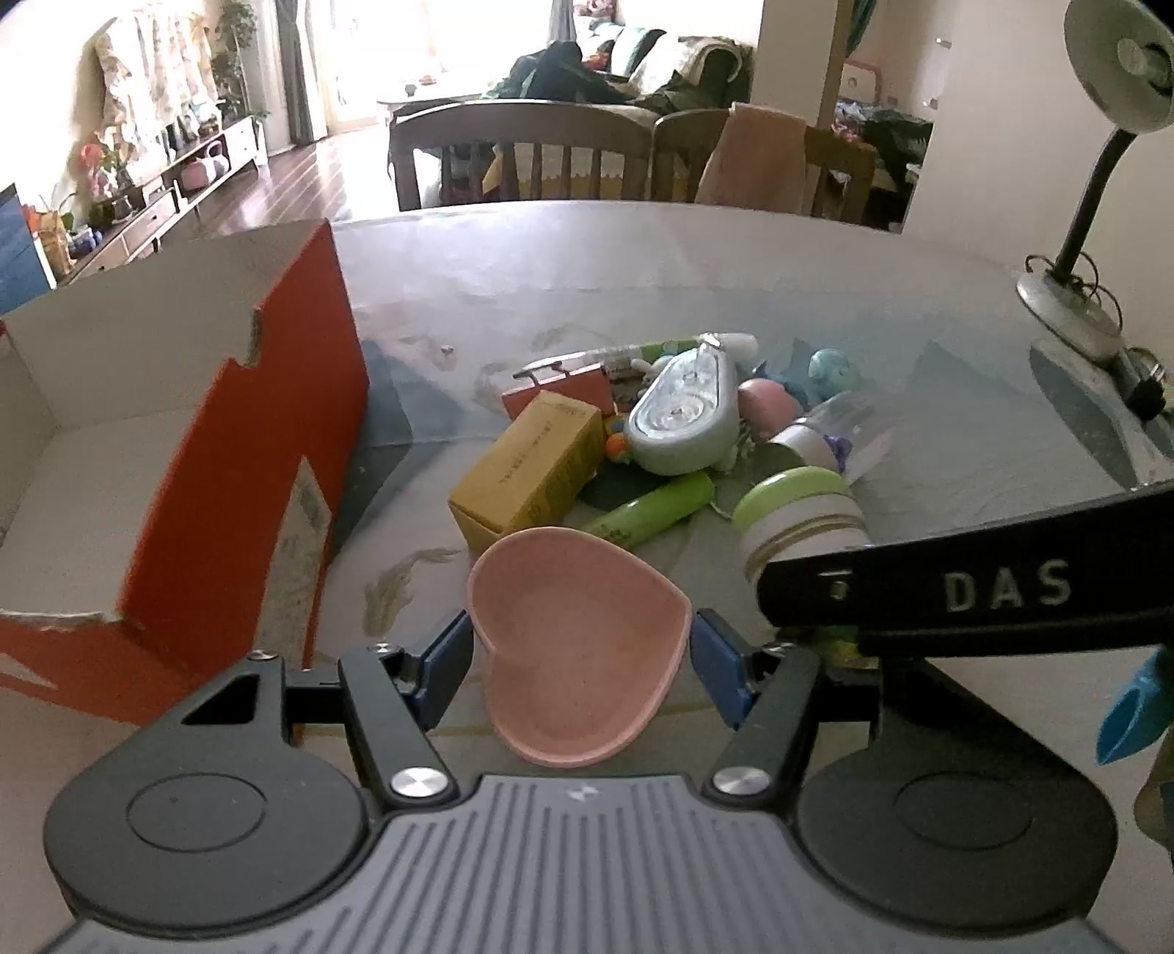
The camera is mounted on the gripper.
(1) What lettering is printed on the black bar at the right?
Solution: The letters "DAS"
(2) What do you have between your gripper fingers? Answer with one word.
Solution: Dish
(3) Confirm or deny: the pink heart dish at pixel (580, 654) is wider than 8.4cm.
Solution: no
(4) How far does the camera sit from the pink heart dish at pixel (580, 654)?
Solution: Estimated at 15.7cm.
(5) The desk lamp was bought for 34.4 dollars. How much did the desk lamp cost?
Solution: The desk lamp cost 34.4 dollars.
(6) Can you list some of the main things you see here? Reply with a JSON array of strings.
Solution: ["open red box", "pink heart-shaped dish", "small yellow box", "jar with green lid", "desk lamp", "wooden chairs", "towel"]
